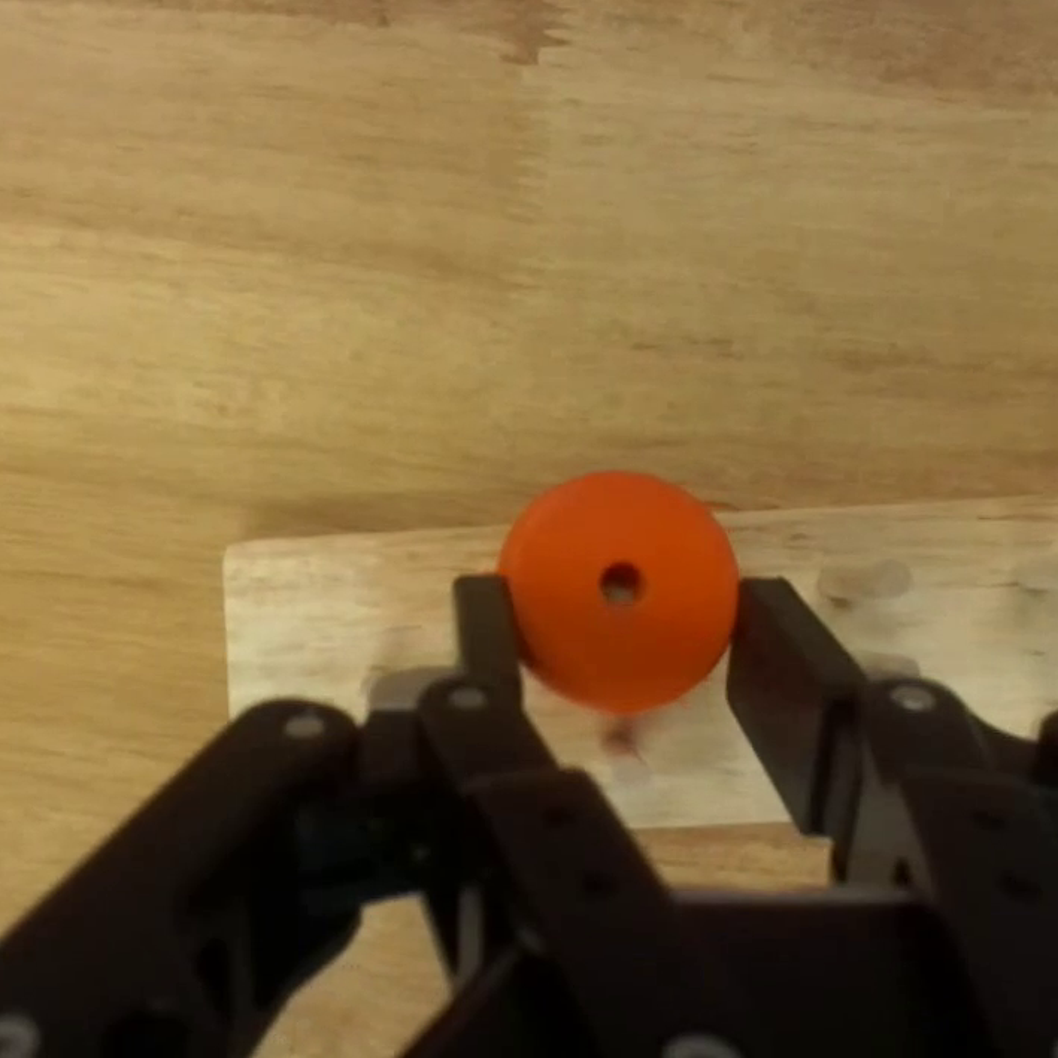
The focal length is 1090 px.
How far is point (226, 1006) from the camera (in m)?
0.10
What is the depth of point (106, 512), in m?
0.21
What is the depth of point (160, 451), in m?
0.21
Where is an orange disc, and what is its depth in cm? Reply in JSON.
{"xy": [614, 560], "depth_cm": 16.5}
